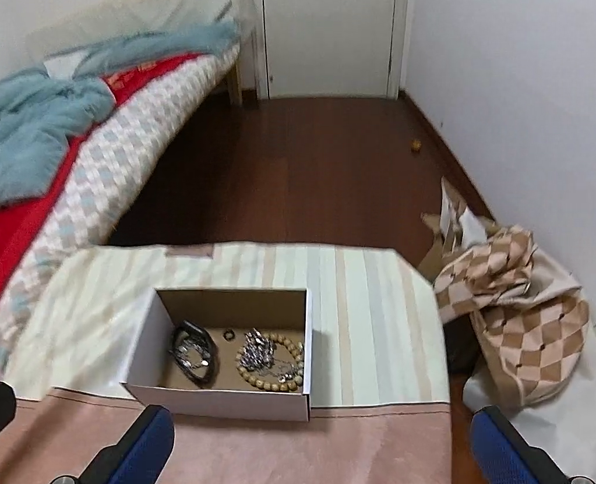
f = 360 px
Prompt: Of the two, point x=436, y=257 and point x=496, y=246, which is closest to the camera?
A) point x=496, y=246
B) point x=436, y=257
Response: A

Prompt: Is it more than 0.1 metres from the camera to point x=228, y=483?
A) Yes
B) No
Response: A

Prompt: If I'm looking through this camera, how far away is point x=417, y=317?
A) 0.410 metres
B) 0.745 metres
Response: A

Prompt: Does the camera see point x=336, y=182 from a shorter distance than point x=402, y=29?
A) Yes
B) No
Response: A

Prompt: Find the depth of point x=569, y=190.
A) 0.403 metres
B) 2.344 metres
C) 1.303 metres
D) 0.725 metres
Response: D

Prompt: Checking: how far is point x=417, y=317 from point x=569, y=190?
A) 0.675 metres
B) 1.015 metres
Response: A

